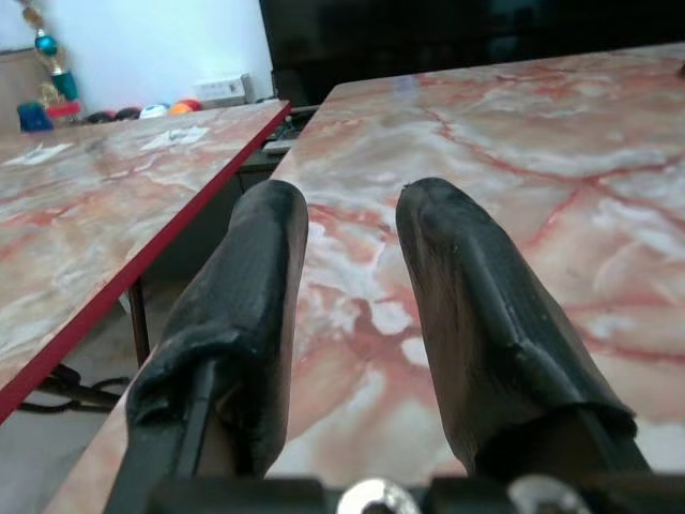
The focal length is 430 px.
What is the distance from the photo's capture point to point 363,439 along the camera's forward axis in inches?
7.65

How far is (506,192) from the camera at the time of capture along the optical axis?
14.55 inches

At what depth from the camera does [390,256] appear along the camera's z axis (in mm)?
312

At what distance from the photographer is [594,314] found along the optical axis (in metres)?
0.237

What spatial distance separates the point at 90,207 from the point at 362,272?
1.306 feet

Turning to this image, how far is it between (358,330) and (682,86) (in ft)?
1.869

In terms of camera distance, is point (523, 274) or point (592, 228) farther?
point (592, 228)

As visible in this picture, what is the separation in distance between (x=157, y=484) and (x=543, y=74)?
0.800m

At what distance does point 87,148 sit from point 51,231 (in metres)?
0.393

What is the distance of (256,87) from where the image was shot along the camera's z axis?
4.598 ft

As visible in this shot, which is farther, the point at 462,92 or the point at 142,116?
the point at 142,116

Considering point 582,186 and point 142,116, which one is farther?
point 142,116

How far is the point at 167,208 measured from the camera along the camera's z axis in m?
0.485

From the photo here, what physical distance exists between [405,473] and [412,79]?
752mm

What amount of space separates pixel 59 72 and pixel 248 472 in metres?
1.760

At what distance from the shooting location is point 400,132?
0.550 metres

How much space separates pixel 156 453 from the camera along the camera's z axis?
0.198 ft

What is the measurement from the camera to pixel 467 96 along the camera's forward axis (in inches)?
25.43

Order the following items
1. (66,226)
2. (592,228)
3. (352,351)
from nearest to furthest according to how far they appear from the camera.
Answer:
(352,351), (592,228), (66,226)

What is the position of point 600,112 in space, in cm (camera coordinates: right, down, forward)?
(30.4, -16.3, 50.6)

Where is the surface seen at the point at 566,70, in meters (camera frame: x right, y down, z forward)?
(0.367, -0.297, 0.704)

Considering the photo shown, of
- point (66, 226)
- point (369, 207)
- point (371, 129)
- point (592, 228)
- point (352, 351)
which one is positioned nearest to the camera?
point (352, 351)

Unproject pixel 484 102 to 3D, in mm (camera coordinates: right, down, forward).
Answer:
(201, -212, 611)
